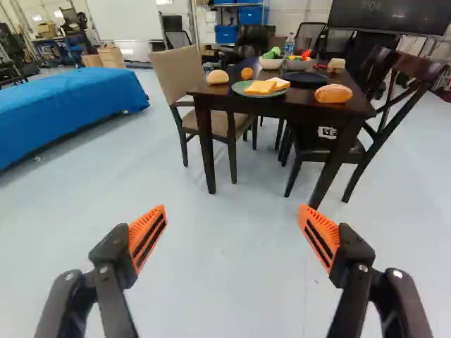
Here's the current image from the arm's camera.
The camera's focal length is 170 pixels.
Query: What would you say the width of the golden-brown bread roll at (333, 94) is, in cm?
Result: 7.3 cm
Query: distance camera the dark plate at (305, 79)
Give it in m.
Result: 0.899 m
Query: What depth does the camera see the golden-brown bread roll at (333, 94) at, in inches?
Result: 24.3 in
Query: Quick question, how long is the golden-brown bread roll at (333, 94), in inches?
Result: 5.3 in
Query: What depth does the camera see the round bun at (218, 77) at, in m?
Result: 0.809 m
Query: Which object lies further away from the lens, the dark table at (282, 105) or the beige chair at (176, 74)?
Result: The beige chair
